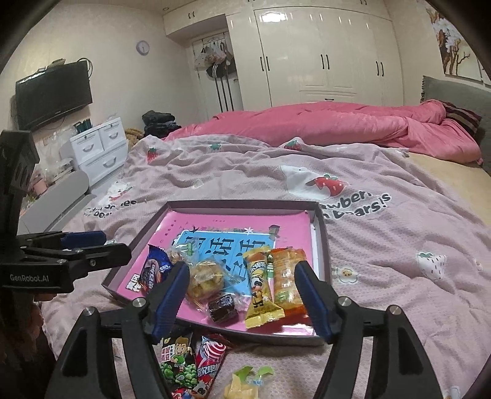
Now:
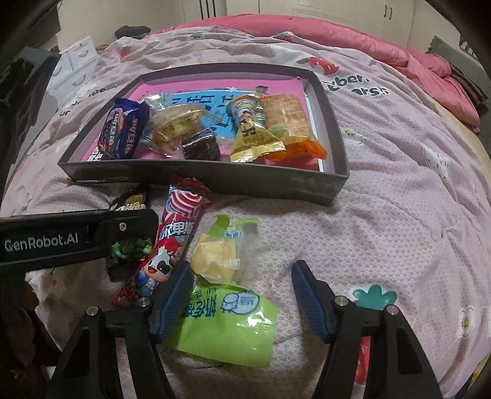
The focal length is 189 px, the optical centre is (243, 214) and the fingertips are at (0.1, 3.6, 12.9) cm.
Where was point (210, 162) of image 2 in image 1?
[231, 331]
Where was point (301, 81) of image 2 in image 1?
[308, 215]
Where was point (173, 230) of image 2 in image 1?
[208, 370]
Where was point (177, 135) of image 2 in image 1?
[205, 292]
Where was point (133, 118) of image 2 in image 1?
[169, 275]
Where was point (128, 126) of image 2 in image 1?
[165, 281]
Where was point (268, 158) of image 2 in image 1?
[272, 321]
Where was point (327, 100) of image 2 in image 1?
[327, 247]
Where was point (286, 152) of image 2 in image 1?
[285, 316]
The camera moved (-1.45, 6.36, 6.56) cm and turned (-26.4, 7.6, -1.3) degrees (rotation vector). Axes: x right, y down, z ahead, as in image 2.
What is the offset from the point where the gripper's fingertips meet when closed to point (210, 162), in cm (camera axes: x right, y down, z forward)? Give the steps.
Same point in image 1: (231, 331)
Lens distortion: too large to triangulate
Depth ~ 11.8 cm
Right of the camera ~ -2.1 cm
Down from the camera ~ -3.4 cm
Offset = (right, down, depth) - fingertips = (-2.1, -3.4, 11.8) - (0.1, 3.6, 12.9) = (-2.2, -7.0, -1.1) cm
Between the fingers? no
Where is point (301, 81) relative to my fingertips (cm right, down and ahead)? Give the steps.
Same point in image 1: (308, 215)
Lens distortion: too large to triangulate
Depth ~ 22.3 cm
Right of the camera ~ 8.9 cm
Down from the camera ~ -20.1 cm
Offset = (right, down, depth) - fingertips = (8.9, -20.1, 22.3) - (0.1, 3.6, 12.9) = (8.8, -23.7, 9.4) cm
Between the fingers? no
